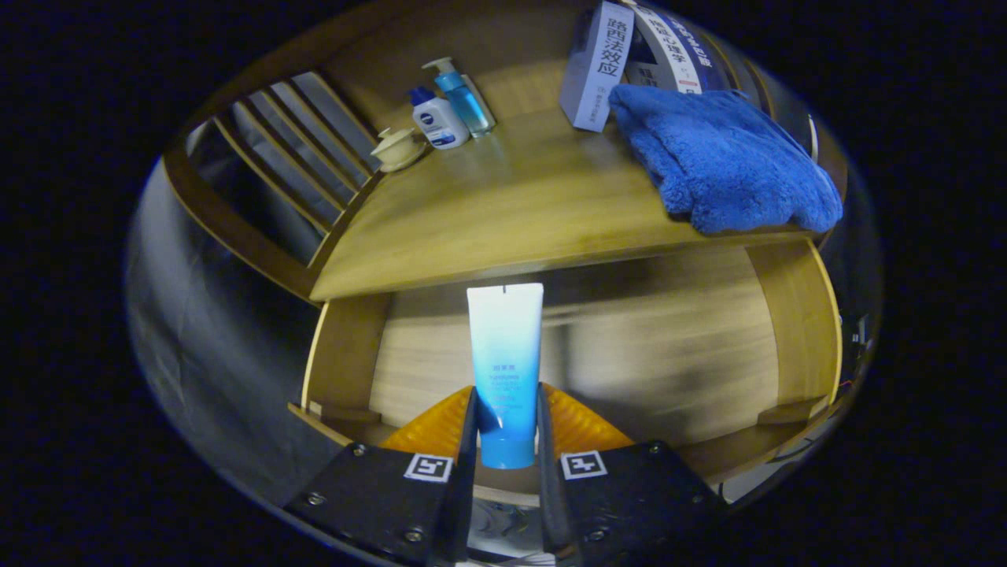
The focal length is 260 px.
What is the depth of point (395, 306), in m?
0.352
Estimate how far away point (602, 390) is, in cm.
21.5
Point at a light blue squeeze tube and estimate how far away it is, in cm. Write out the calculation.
Position in the image: (505, 305)
Opposite edges: (474, 376), (538, 376)
Span in the image = 538 - 474 = 64 px
Real span ≈ 3.3 cm
Distance = focal length * real span / span in the image = 260 * 3.3 / 64 = 13.4 cm
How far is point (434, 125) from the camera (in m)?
0.278
